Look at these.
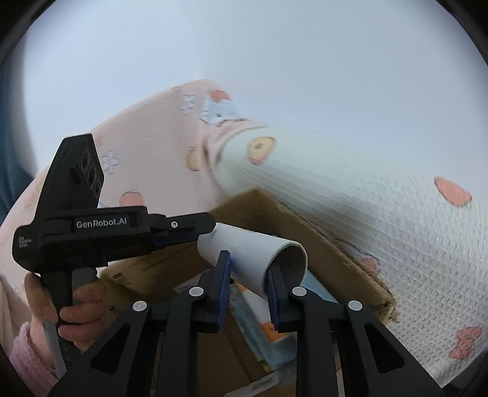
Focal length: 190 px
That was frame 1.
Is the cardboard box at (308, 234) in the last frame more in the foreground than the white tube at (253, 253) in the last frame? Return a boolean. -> False
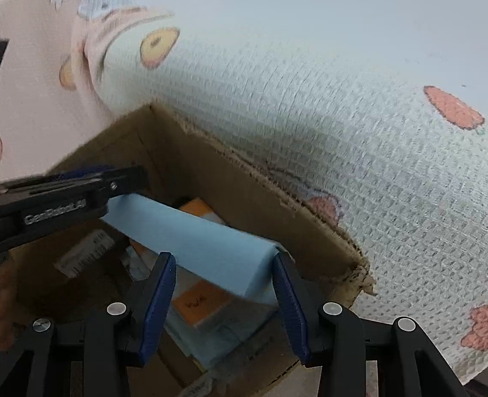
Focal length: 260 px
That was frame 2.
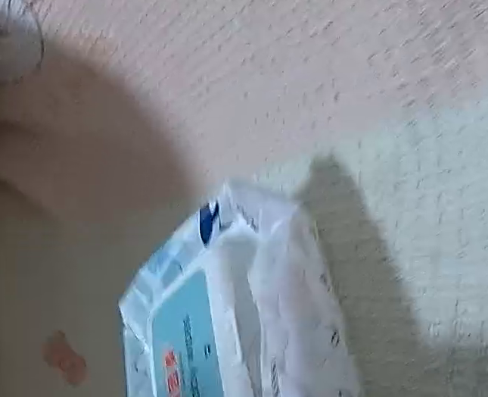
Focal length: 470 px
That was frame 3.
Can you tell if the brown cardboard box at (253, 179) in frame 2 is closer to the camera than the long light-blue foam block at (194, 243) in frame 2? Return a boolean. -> False
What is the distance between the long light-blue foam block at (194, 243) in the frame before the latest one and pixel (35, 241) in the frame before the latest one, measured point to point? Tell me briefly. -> Estimated: 0.203 m.
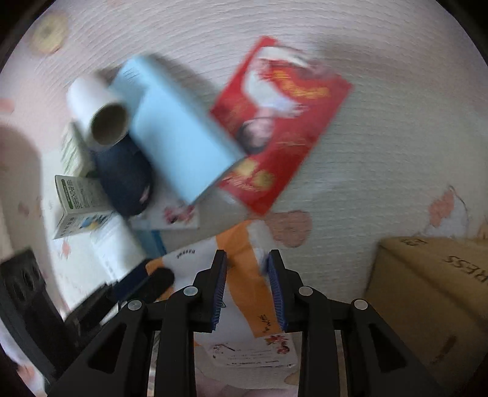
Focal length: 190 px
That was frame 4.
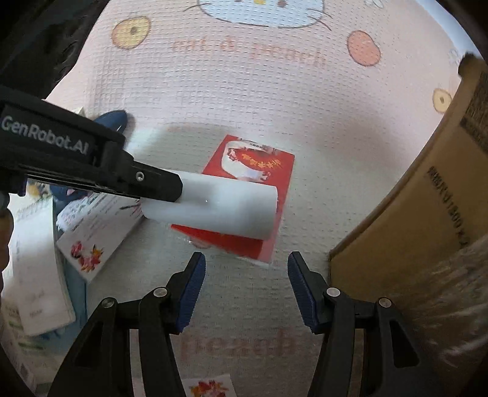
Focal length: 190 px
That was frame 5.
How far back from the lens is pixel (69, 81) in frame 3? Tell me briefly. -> It's roughly 0.352 m from the lens.
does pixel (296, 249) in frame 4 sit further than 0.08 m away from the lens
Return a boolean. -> True
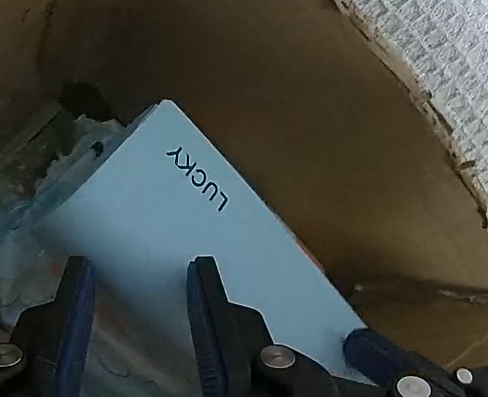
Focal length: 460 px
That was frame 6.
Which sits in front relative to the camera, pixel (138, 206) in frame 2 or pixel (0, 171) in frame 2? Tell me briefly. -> Pretty sure it's pixel (138, 206) in frame 2.
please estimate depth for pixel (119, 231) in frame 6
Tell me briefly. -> Maybe 0.122 m.
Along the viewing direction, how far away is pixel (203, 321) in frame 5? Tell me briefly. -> It's roughly 0.111 m from the lens.
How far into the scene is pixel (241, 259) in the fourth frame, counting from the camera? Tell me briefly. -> Approximately 0.119 m.
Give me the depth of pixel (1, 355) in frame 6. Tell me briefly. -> It's roughly 0.075 m from the lens.
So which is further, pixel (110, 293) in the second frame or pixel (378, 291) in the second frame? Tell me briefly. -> Looks like pixel (110, 293) in the second frame.
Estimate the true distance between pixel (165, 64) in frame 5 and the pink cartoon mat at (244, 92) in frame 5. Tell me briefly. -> 0.124 m
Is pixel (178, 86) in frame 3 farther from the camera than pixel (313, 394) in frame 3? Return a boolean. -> True
